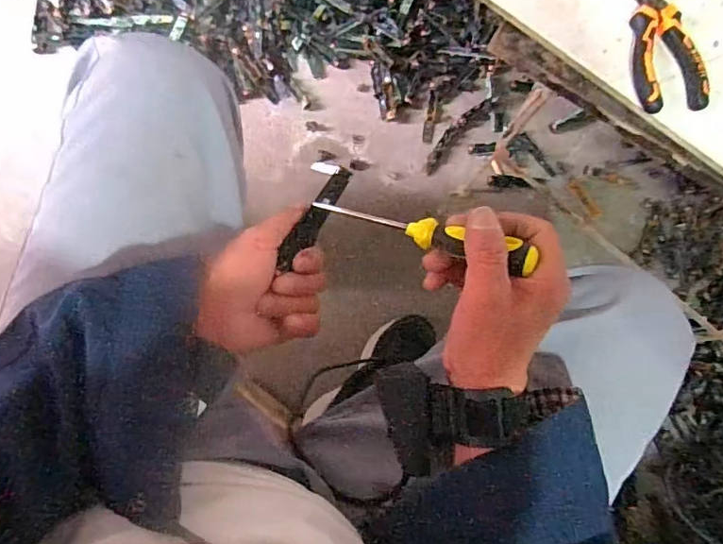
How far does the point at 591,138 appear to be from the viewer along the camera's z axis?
3.002ft

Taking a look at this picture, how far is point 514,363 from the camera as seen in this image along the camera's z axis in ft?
1.095

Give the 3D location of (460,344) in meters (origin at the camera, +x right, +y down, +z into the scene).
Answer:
(0.063, 0.047, 0.337)

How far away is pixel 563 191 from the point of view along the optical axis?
893mm

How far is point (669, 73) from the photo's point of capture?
1.477ft

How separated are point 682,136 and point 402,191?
493 mm

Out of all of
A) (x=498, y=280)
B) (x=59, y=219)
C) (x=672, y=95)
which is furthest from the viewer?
(x=672, y=95)

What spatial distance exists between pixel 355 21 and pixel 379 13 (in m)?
0.043

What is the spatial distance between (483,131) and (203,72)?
612 millimetres

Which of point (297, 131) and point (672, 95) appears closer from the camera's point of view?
point (672, 95)

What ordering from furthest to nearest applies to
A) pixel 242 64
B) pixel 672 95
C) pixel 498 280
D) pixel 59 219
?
1. pixel 242 64
2. pixel 672 95
3. pixel 59 219
4. pixel 498 280

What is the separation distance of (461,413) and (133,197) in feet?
0.882

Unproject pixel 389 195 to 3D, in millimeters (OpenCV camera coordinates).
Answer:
(47, -128, 897)

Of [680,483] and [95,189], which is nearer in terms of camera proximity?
[95,189]

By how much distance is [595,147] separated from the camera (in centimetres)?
90.8

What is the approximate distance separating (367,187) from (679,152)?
0.515m

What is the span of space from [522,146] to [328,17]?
393 mm

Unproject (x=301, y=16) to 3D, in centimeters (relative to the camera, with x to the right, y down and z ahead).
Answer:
(-10.0, -42.4, 88.9)

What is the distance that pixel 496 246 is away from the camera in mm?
325

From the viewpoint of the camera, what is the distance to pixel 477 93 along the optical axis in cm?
92.3

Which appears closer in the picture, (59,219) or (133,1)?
(59,219)

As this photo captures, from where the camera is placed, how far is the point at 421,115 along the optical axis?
91.9cm

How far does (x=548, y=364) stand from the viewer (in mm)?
382
